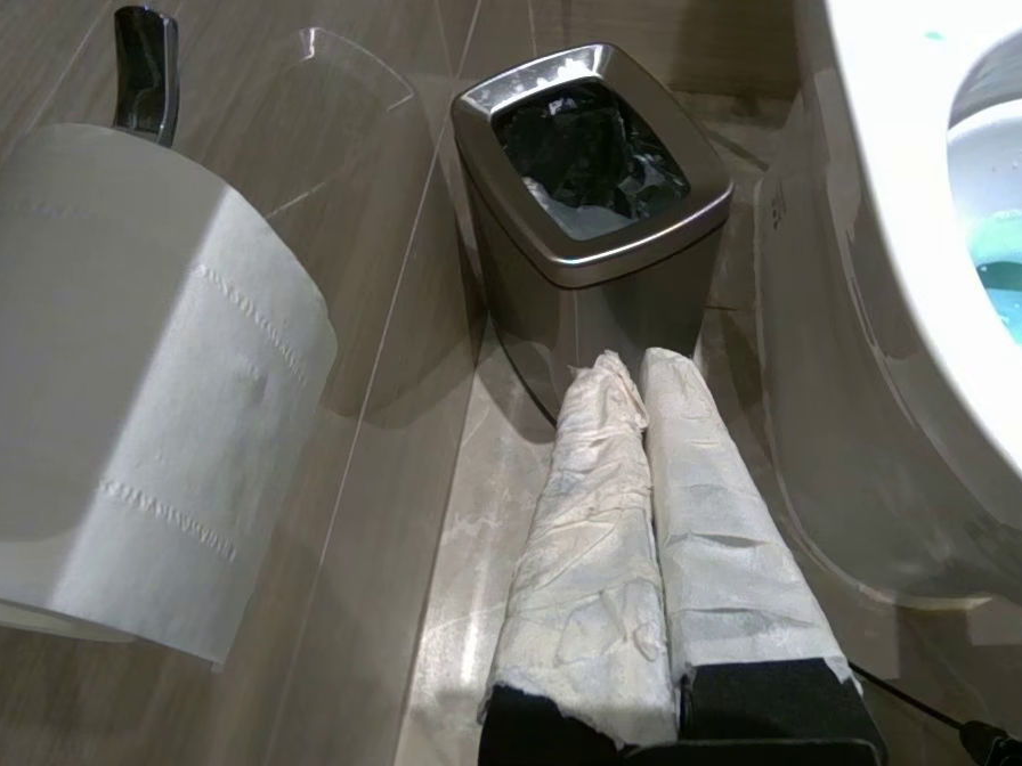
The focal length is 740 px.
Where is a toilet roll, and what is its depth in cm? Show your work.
Pixel: (86, 375)
Endpoints: (9, 606), (168, 148)
Size in the image = √((168 - 9)² + (606 - 148)²) = 485 px
Physical size ≈ 9.9 cm
Distance from the camera = focal length · physical size / size in the image = 740 · 9.9 / 485 = 15.1 cm
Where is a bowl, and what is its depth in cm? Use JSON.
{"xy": [894, 229], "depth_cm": 41.0}
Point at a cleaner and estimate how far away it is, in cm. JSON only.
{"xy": [1020, 284], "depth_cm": 62.3}
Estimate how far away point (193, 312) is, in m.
0.160
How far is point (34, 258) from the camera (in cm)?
14.7
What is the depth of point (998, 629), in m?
0.711
